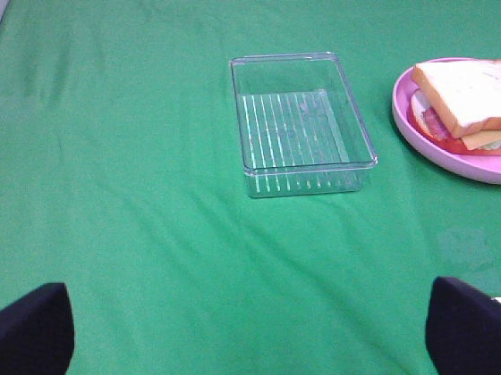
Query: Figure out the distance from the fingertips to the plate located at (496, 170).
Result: 421 millimeters.
